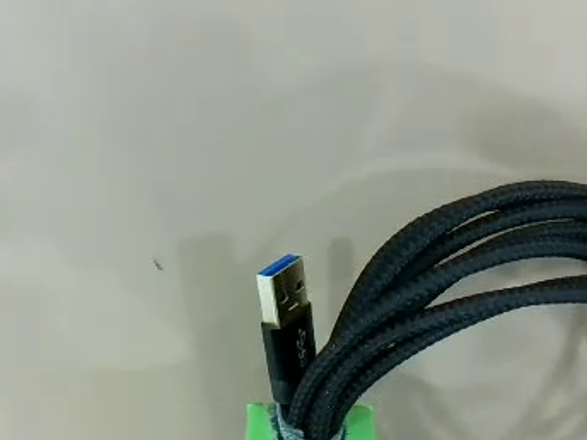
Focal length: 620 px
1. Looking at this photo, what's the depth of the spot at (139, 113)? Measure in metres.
About 0.160 metres.
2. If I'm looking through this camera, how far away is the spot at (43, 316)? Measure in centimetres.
About 17.9 centimetres.
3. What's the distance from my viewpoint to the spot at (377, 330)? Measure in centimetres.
About 12.4 centimetres.
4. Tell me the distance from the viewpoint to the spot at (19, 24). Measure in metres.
About 0.156 metres.
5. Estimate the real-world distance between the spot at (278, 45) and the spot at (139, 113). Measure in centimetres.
About 4.1 centimetres.
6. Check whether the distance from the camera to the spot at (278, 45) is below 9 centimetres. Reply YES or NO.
NO.
